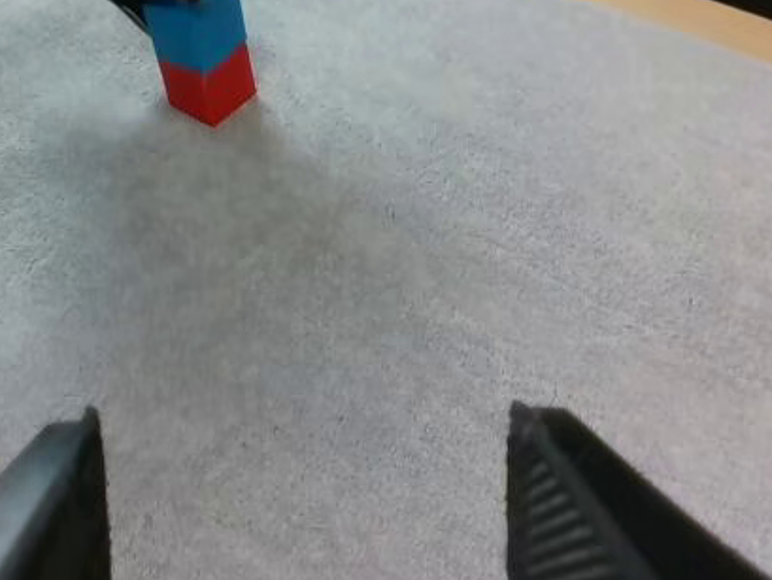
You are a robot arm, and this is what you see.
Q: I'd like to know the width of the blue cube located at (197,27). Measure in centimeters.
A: 5.3 centimeters.
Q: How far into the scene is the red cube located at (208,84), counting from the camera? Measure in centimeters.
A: 65.7 centimeters.
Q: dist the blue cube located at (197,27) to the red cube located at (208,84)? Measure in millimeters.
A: 40 millimeters.
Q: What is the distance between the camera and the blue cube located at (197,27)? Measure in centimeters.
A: 62.9 centimeters.
